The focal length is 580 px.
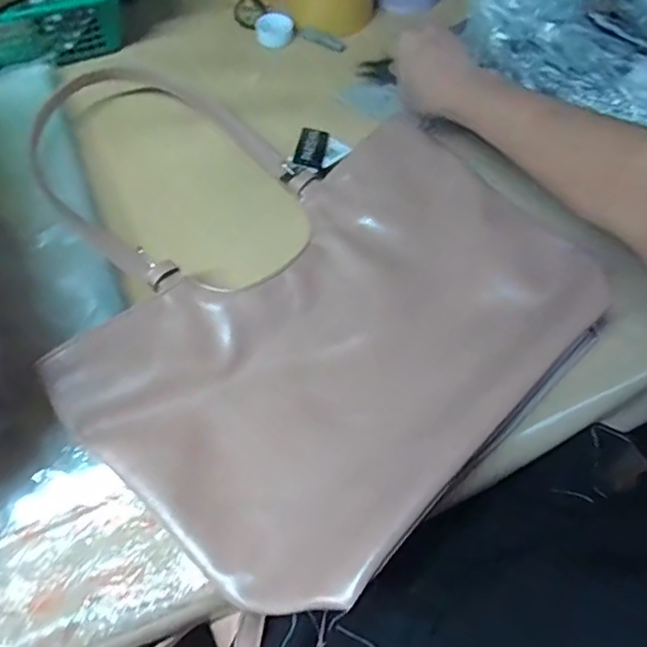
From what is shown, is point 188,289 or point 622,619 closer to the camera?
point 622,619

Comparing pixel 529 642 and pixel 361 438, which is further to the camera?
pixel 361 438

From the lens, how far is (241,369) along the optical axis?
0.434 meters

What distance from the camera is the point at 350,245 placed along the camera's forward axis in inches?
19.99

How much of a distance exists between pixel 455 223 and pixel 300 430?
228 millimetres

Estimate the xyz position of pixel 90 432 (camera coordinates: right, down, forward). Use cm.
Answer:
(-16.0, 7.5, 39.6)

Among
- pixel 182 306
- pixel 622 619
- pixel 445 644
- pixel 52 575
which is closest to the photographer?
pixel 622 619

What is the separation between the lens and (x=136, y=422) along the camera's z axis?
15.93 inches

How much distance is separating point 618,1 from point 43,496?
2.306 feet

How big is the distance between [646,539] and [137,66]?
1.962 feet

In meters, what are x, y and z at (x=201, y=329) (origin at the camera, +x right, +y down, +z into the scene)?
(-0.093, 0.004, 0.440)

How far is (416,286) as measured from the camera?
493 mm

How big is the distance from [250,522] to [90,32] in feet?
1.777

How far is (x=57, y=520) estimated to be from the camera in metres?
0.392

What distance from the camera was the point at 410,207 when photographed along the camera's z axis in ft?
1.683

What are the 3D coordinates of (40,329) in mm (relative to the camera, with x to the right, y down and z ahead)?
(-230, 5, 469)

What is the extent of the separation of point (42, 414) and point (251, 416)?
0.534ft

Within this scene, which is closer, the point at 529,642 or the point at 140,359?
the point at 529,642

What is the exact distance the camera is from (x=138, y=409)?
40.9cm

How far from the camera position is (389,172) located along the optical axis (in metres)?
0.526

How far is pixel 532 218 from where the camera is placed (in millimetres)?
498

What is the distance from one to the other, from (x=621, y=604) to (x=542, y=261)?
11.95 inches

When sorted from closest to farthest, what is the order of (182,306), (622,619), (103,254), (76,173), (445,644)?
(622,619) → (445,644) → (182,306) → (103,254) → (76,173)
